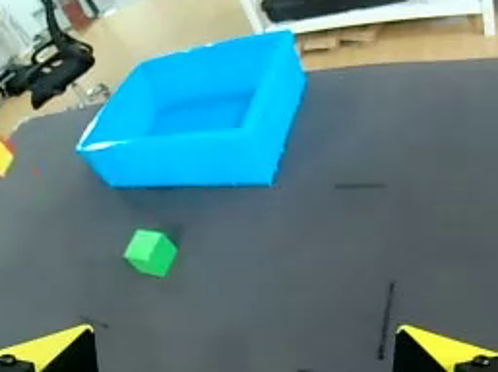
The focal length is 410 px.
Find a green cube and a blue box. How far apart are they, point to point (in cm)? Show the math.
Green cube: pixel (150, 248), depth: about 35.2 cm
Blue box: pixel (198, 115), depth: about 51.1 cm
Offset across the image: about 14.9 cm
Depth offset = 51.1 - 35.2 = 15.9 cm
Straight-line distance = sqrt(offset across the image^2 + depth offset^2) = sqrt(14.9^2 + 15.9^2) = 21.8 cm
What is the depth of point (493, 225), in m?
0.272
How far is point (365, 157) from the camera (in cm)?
36.5
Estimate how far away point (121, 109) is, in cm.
48.5
